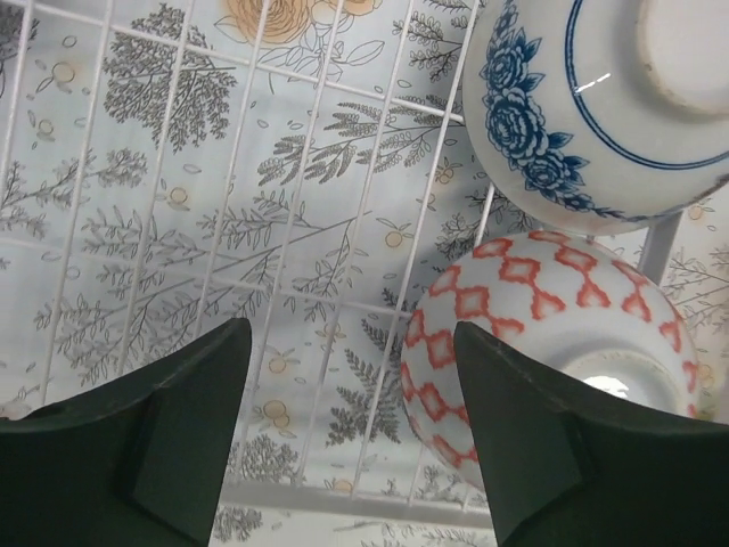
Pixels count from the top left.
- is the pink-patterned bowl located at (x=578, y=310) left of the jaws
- nope
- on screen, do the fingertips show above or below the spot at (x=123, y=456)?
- In the shot, the fingertips are above the spot at (x=123, y=456).
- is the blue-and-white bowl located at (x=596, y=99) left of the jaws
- nope
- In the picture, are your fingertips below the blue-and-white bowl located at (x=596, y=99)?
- Yep.
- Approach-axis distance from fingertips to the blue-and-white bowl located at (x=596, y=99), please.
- That'd be 4.9 cm.
